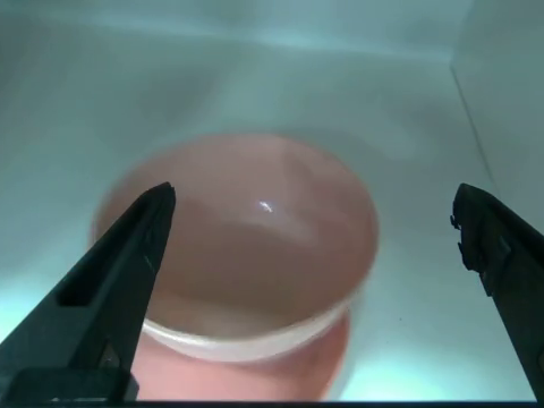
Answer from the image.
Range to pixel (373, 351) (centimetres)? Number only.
20.9
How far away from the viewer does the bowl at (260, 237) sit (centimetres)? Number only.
24.8
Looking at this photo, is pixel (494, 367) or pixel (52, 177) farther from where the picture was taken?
pixel (52, 177)
